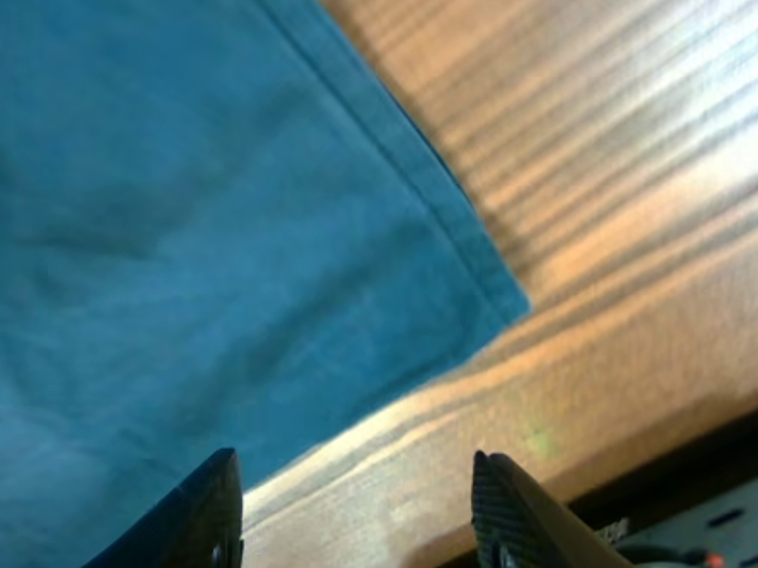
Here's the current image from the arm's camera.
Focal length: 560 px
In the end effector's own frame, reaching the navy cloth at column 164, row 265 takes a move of 6.5cm to the left, 0.1cm up and 8.6cm forward.
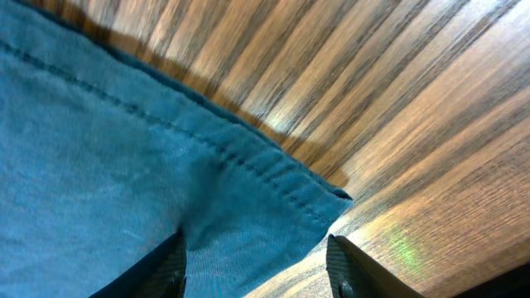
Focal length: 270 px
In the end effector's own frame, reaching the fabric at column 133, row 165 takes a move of 4.0cm to the left, 3.2cm up and 0.1cm forward.
